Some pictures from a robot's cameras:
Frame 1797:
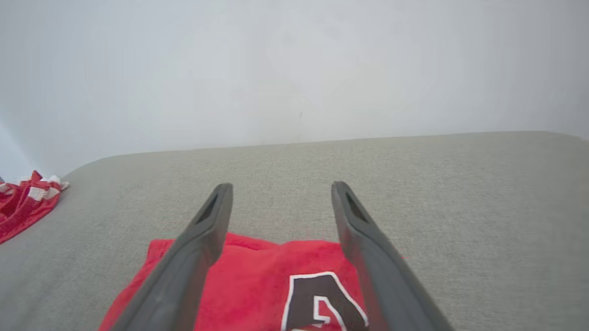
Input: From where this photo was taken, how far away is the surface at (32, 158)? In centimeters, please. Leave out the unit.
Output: 92.8
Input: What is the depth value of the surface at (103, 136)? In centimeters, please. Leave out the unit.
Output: 79.9
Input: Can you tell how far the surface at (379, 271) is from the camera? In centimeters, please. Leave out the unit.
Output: 6.8
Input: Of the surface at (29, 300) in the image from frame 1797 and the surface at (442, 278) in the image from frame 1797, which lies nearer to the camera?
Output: surface at (442, 278) in the image from frame 1797
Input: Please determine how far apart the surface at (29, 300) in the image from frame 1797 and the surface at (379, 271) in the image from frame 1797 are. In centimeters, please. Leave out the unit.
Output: 39.4
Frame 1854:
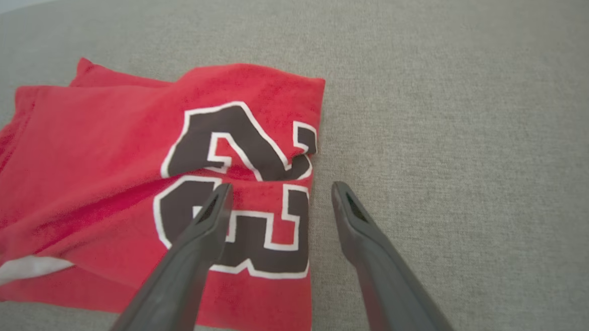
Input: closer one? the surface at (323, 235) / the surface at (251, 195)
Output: surface at (251, 195)
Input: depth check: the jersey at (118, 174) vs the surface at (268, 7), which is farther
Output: surface at (268, 7)
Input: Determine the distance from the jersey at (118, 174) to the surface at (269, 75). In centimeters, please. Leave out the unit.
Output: 10.0
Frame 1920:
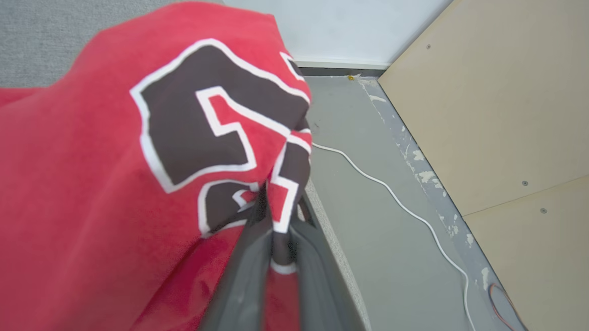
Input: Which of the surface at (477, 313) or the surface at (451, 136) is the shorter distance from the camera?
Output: surface at (477, 313)
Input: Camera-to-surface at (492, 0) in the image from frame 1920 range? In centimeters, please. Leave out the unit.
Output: 65.3
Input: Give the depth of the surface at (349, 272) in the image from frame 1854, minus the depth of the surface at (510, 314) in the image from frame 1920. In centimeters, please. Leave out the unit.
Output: -57.2
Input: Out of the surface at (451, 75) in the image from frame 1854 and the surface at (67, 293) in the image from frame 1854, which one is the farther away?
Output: surface at (451, 75) in the image from frame 1854
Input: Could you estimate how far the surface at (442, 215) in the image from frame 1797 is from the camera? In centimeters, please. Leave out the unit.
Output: 25.8
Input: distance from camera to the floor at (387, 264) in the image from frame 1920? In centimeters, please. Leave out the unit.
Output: 62.5
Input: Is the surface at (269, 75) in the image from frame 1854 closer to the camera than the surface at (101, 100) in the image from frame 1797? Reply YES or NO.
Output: YES
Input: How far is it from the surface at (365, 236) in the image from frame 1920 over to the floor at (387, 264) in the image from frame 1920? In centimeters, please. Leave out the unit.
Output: 9.0
